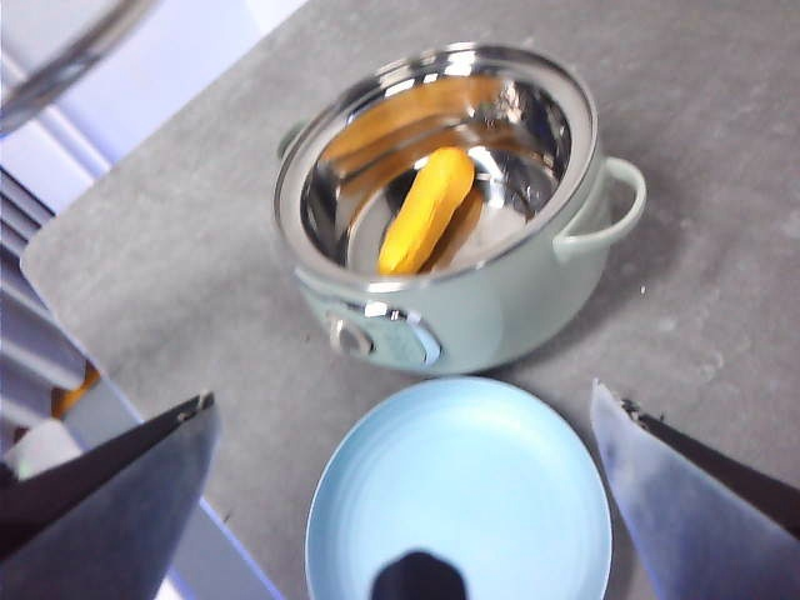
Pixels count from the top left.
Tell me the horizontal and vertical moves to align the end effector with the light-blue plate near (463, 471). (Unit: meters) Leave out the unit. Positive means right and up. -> +0.04, -0.19
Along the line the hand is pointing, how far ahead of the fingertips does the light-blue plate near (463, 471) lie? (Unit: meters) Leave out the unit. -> 0.21
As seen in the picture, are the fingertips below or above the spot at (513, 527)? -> above
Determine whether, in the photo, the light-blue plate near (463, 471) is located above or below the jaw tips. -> below
